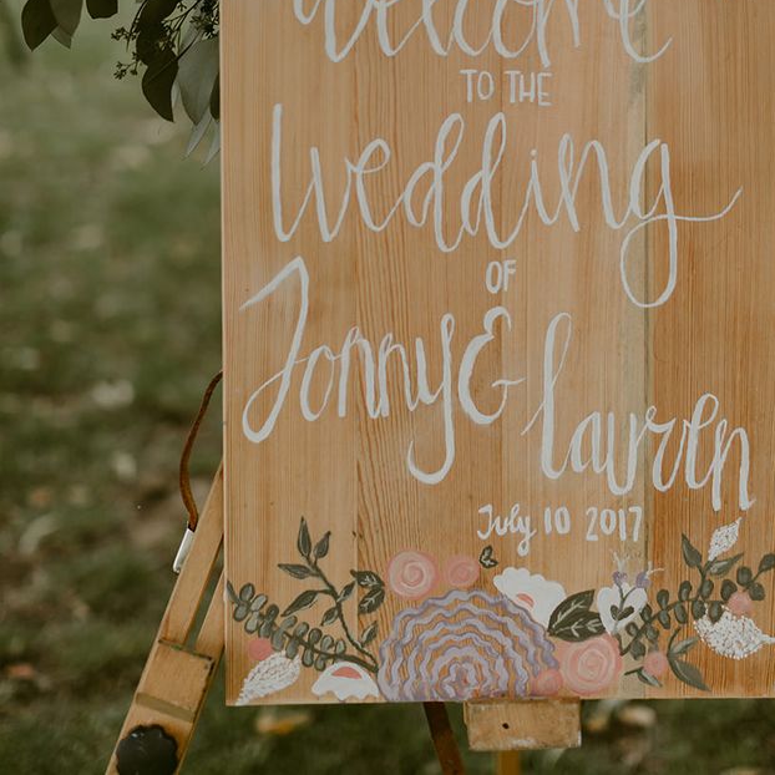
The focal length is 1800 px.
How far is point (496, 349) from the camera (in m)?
1.37
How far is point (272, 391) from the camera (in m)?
1.36
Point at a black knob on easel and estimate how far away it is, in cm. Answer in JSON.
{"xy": [147, 751], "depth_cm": 137.2}
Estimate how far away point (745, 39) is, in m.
1.35
